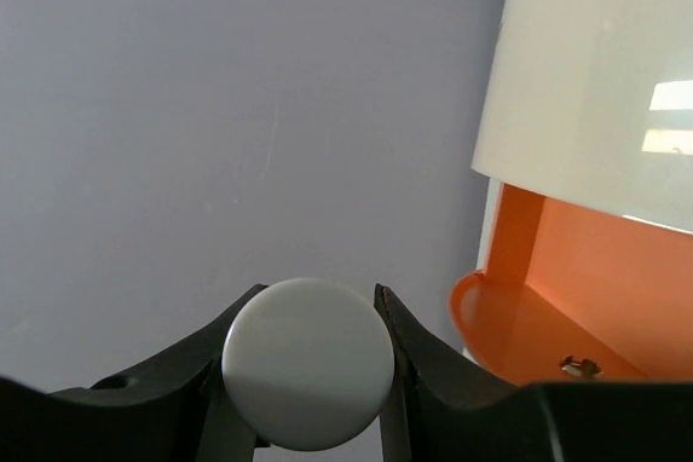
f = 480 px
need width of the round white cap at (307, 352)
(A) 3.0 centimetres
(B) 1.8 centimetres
A
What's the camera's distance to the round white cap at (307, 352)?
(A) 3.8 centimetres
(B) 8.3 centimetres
B
